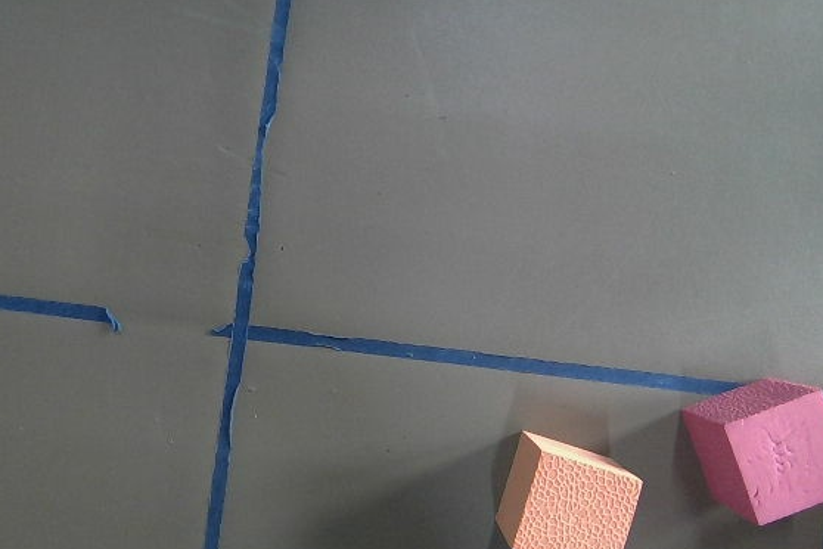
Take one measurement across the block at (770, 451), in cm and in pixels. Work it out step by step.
Physical size ~ 7.9 cm
Endpoints: (746, 386), (793, 513)
Size in the image = sqrt((793 - 746)**2 + (513 - 386)**2) = 135 px
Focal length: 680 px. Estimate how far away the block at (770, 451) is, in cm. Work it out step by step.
Distance = focal length * physical size / size in the image = 680 * 7.9 / 135 = 39.8 cm
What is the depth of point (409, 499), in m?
0.443
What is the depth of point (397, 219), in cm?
44.7
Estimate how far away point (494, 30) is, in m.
0.448
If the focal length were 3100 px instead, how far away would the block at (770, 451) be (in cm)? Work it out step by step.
Distance = focal length * physical size / size in the image = 3100 * 7.9 / 135 = 181.4 cm
